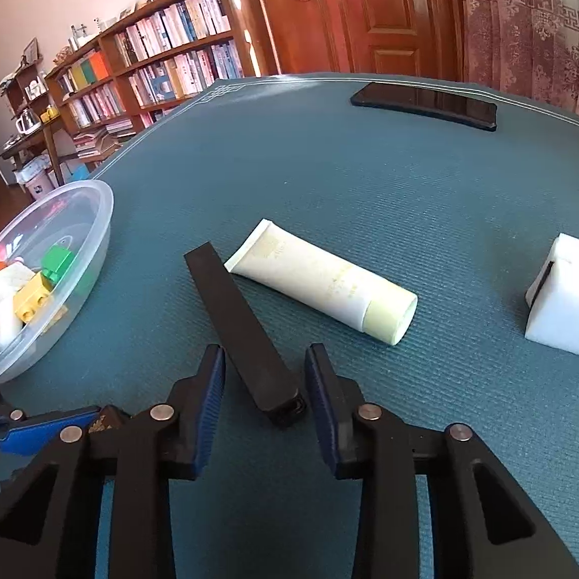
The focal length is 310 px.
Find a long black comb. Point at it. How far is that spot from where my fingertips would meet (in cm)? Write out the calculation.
Where the fingertips would meet: at (264, 359), depth: about 12.9 cm
Long black comb: at (240, 331), depth: about 11.7 cm
Forward = object depth - fingertip depth = 11.7 - 12.9 = -1.2 cm
Right of the fingertips: about -0.9 cm
Down from the fingertips: about -1.5 cm
Total distance = sqrt(forward^2 + right^2 + down^2) = sqrt((-1.2)^2 + (-0.9)^2 + (-1.5)^2) = 2.1 cm
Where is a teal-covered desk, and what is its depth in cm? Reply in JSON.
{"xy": [443, 200], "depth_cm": 16.9}
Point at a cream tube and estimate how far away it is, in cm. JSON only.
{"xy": [323, 280], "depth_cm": 13.1}
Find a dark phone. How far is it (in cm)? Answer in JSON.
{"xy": [423, 107], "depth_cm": 25.1}
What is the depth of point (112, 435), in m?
0.068
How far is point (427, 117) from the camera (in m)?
0.247
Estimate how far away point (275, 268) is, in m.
0.149
